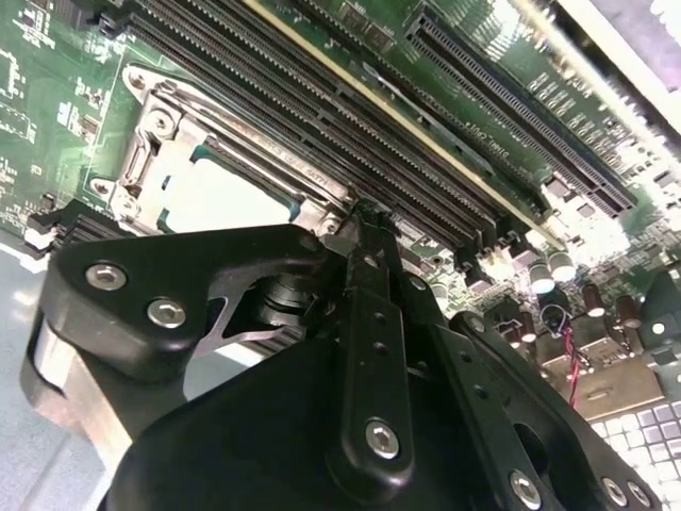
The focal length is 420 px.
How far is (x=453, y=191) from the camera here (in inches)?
5.68

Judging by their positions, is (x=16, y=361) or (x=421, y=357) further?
(x=16, y=361)

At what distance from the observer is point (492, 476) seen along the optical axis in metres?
0.06

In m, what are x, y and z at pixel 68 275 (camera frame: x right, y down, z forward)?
(-0.043, 0.003, 0.067)

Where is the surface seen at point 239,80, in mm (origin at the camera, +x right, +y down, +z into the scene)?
(-30, -53, 129)

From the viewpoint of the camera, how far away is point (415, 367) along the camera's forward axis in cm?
9.5

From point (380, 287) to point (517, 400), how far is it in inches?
1.63

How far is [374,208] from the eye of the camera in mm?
155

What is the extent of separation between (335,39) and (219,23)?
1.29 inches

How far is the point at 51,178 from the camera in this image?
0.564ft

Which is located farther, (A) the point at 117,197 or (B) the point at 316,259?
(A) the point at 117,197

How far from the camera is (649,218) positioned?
5.63 inches

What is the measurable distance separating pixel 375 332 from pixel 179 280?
0.04m

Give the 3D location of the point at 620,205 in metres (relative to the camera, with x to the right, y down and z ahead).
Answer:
(0.089, -0.015, 0.132)

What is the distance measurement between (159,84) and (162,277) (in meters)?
0.09

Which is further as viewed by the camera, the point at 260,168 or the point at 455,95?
the point at 260,168

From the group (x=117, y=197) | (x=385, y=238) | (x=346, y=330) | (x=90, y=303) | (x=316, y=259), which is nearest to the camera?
(x=90, y=303)

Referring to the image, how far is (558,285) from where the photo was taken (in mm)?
171

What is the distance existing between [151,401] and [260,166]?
0.319 ft

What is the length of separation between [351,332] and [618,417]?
14.3 cm

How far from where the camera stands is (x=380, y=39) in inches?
4.61

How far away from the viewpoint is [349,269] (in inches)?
4.38

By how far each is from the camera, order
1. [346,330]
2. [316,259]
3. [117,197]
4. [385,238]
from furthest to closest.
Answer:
[117,197] → [385,238] → [316,259] → [346,330]
